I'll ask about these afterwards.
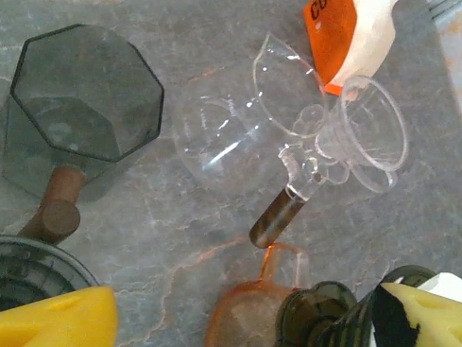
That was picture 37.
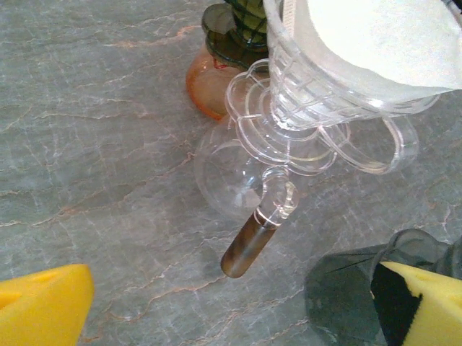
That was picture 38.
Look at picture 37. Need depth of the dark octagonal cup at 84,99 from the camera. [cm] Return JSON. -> {"answer_cm": 20.3}
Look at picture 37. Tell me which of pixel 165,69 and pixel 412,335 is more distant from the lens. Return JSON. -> {"answer": "pixel 165,69"}
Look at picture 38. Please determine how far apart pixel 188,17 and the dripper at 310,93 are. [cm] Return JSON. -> {"answer_cm": 32.5}
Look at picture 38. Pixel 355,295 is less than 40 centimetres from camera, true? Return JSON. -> {"answer": true}
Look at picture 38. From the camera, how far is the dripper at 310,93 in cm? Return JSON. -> {"answer_cm": 13.4}
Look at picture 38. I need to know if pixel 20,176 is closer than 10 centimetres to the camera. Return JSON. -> {"answer": false}
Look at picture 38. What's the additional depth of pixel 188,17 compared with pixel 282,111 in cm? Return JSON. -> {"answer_cm": 21.6}
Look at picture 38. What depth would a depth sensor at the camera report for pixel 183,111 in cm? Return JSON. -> {"answer_cm": 32.0}
